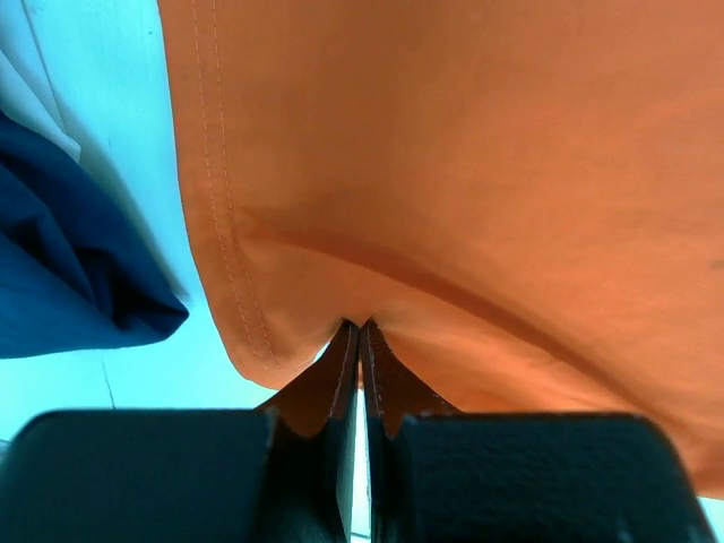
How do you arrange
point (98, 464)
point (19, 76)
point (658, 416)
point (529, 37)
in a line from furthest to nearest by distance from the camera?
point (658, 416) → point (19, 76) → point (529, 37) → point (98, 464)

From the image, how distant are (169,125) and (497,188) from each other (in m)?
0.111

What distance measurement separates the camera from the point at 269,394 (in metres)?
0.219

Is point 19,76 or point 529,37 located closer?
point 529,37

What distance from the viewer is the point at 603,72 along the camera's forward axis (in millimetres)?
117

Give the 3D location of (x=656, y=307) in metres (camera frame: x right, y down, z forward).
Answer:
(0.100, 0.010, 0.150)

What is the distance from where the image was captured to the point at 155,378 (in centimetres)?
22.7

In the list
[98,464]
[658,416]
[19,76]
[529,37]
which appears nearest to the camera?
[98,464]

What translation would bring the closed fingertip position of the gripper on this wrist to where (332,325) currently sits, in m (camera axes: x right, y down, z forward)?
(-0.010, 0.000, 0.014)

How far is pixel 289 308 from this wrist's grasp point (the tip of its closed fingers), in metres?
0.032

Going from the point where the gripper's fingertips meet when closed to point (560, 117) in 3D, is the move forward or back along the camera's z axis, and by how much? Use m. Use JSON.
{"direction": "back", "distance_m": 0.024}

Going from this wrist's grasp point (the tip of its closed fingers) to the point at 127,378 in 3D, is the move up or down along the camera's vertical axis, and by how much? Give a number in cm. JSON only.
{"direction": "down", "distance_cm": 3.5}

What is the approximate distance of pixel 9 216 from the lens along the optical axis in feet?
0.403

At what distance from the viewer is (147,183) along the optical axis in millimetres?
163

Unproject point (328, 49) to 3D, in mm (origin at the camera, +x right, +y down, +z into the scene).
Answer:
(-10, -64, 122)

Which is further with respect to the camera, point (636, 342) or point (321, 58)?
point (636, 342)

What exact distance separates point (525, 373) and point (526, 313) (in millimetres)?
26

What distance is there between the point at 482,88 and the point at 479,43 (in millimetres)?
12

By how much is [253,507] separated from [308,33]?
12.3 cm

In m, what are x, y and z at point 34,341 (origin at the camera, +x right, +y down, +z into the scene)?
(-0.113, 0.021, 0.150)

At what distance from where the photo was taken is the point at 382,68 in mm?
123

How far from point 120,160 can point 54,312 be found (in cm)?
5.8

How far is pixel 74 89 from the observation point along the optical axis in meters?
0.147

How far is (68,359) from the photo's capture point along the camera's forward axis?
9.02 inches

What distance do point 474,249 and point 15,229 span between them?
0.139 meters

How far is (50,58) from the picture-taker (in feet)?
0.464

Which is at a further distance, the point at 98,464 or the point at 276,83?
the point at 276,83
